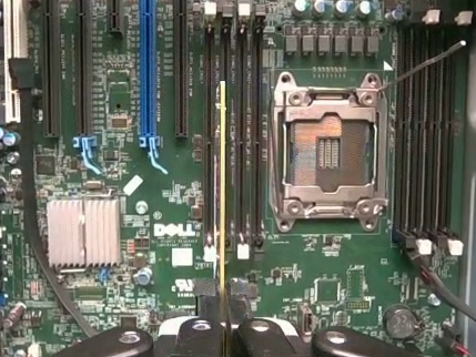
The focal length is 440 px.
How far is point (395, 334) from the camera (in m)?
0.289
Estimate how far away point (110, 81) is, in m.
0.279
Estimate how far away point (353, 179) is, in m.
0.283
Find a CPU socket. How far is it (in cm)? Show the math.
Position in the image: (328, 132)
Edge pixels: (327, 88), (327, 218)
Apparent size = 218 − 88 = 130 px
Real size ≈ 8.4 cm
Distance from the camera = focal length × real size ÷ apparent size = 440 × 8.4 ÷ 130 = 28.4 cm
